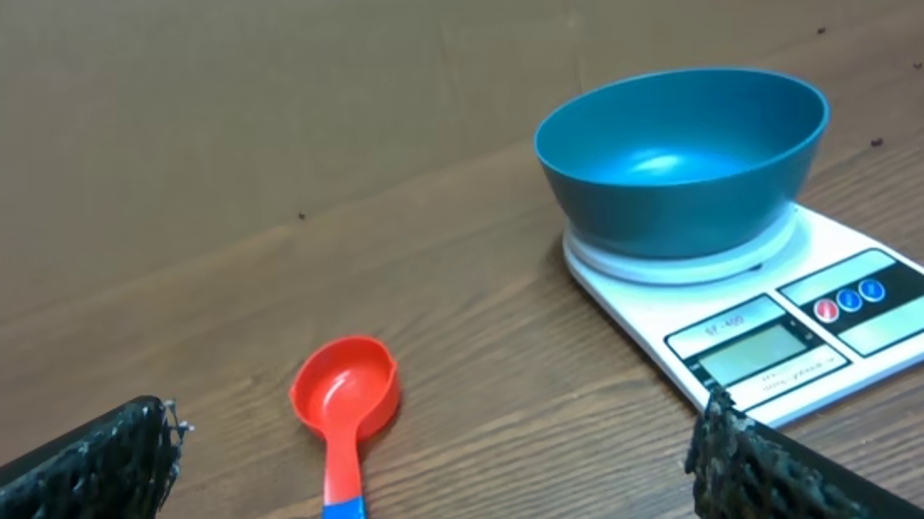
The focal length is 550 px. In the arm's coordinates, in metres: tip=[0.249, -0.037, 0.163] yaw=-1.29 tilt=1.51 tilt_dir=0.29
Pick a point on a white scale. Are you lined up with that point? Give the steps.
White scale: at (807, 313)
Spot straight below the gripper: below the picture
Gap right in the picture ≈ 0.166 m
Gap up in the picture ≈ 0.162 m
Picture right, in the arm's axes = (cos(yaw), sin(yaw)) = (cos(-1.29), sin(-1.29)) = (0.277, -0.961)
Picture up, in the arm's axes = (-sin(yaw), cos(yaw)) = (0.961, 0.277)
Move = gap right * picture right + gap up * picture up = 0.166 * (0.277, -0.961) + 0.162 * (0.961, 0.277) = (0.202, -0.115) m
Target = tip + move = (0.249, -0.037) + (0.202, -0.115) = (0.451, -0.152) m
Length of the move = sqrt(0.202^2 + (-0.115)^2) = 0.232 m
Lined up (within 0.02 m)? 0.232 >= 0.02, so no
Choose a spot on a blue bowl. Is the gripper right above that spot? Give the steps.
Blue bowl: at (683, 158)
Spot straight below the gripper: below the picture
Gap right in the picture ≈ 0.160 m
Gap up in the picture ≈ 0.315 m
Picture right, in the arm's axes = (cos(yaw), sin(yaw)) = (cos(-1.29), sin(-1.29)) = (0.277, -0.961)
Picture up, in the arm's axes = (-sin(yaw), cos(yaw)) = (0.961, 0.277)
Move = gap right * picture right + gap up * picture up = 0.160 * (0.277, -0.961) + 0.315 * (0.961, 0.277) = (0.347, -0.067) m
Target = tip + move = (0.249, -0.037) + (0.347, -0.067) = (0.596, -0.104) m
Length of the move = sqrt(0.347^2 + (-0.067)^2) = 0.353 m
Lined up (within 0.02 m)? 0.353 >= 0.02, so no
